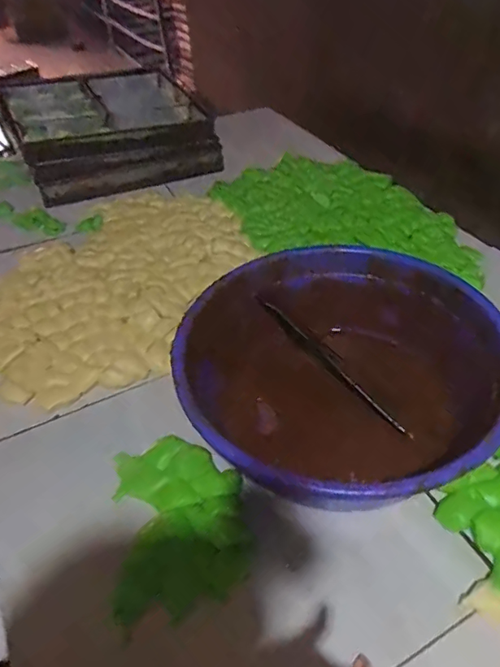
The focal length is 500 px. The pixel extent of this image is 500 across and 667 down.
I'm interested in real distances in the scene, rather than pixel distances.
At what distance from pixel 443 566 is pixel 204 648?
0.276m

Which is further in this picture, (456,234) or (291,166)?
(291,166)

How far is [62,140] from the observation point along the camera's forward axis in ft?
3.974

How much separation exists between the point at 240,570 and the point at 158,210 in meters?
0.851

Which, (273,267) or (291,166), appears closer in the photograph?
(273,267)

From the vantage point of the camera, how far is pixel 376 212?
3.707ft

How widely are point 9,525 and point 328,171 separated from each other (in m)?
1.058

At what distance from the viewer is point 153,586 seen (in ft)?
1.908

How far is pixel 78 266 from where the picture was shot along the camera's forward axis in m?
1.020

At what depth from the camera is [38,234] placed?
1159 millimetres

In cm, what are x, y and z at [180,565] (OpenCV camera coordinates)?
(-8.1, 26.9, 58.8)

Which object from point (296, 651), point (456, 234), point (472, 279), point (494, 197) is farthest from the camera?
point (494, 197)

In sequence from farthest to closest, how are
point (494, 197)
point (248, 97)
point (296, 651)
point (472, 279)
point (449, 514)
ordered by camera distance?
point (248, 97) → point (494, 197) → point (472, 279) → point (449, 514) → point (296, 651)

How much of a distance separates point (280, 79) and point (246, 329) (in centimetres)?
114.3

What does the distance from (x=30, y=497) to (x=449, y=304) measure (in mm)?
739

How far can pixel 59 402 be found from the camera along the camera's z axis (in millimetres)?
776

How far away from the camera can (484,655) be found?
1.621 ft

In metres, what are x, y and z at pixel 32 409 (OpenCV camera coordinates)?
(-0.327, 0.115, 0.778)

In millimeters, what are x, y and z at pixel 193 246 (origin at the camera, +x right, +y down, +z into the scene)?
(-113, -177, 1032)

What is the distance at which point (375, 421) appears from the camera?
712 mm

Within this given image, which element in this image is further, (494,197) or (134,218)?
(494,197)

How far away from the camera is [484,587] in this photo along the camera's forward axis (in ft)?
1.753

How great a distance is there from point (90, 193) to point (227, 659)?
3.551 feet
